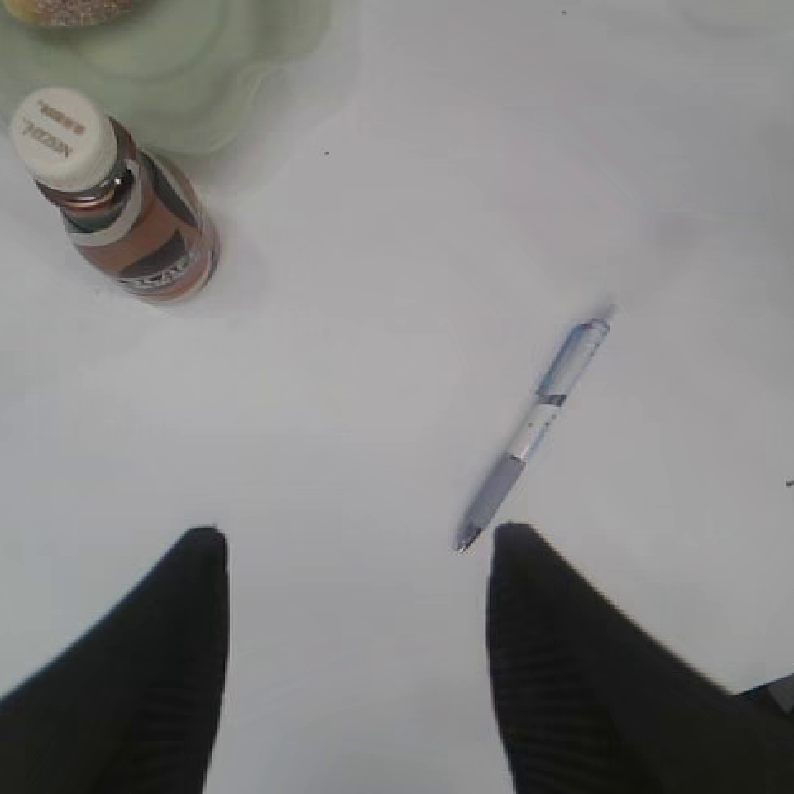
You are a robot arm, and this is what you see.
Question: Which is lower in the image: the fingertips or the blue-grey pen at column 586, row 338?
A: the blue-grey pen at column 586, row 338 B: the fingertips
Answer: B

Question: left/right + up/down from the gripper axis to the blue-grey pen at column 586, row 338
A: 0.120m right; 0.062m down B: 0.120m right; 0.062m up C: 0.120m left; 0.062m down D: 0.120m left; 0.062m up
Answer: A

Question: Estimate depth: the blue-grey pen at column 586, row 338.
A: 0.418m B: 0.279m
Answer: A

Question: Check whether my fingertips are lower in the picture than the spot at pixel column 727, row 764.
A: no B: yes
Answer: A

